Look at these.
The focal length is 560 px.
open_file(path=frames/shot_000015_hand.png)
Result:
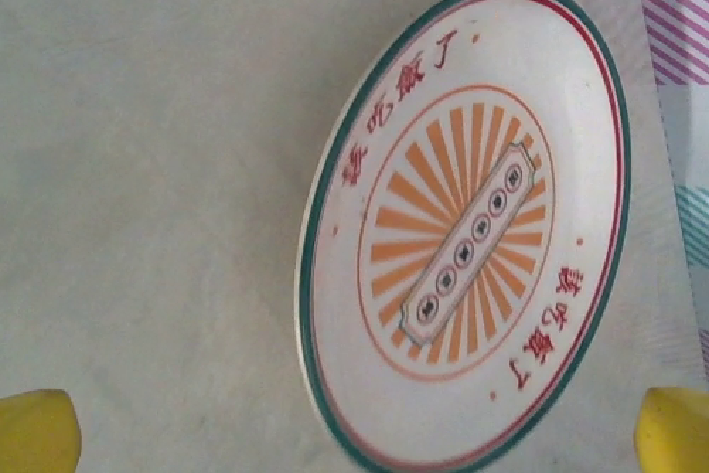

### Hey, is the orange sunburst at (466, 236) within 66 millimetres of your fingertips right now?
no

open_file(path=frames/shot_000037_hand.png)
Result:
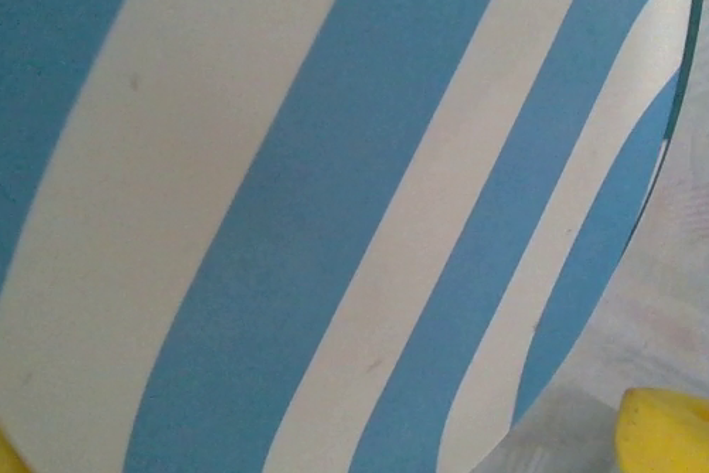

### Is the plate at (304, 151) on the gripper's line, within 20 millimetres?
no

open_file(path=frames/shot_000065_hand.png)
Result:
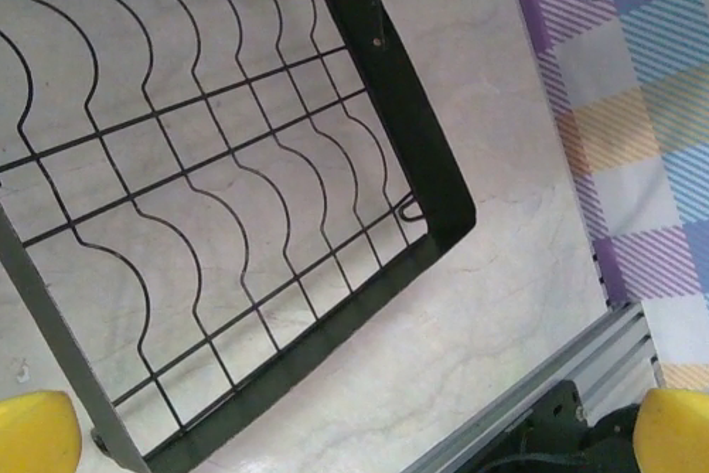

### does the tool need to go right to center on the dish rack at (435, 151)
yes

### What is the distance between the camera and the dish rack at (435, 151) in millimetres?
419 millimetres

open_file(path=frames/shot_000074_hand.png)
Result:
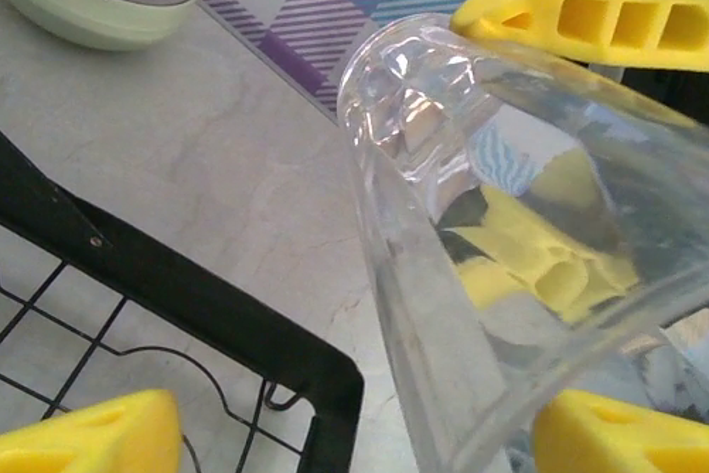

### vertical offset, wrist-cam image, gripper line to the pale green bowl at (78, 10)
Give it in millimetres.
up: 30 millimetres

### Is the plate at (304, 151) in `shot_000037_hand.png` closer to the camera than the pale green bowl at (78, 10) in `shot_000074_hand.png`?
yes

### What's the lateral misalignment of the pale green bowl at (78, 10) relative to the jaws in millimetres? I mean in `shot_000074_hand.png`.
left: 186 millimetres

